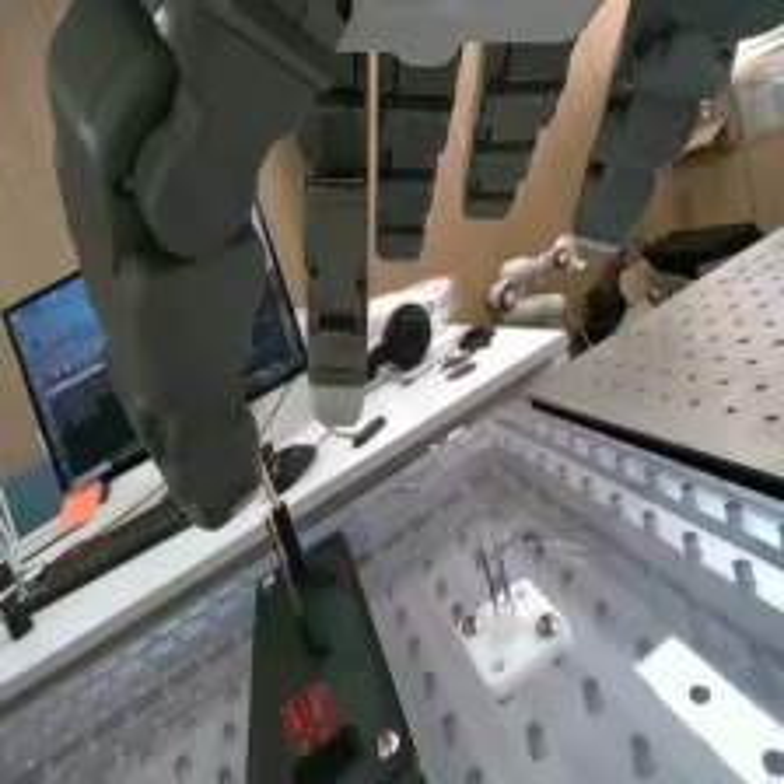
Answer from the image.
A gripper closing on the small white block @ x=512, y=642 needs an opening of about 3.9 cm.
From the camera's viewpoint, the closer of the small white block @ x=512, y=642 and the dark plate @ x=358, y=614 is the small white block.
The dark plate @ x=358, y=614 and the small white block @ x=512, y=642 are 9.7 cm apart.
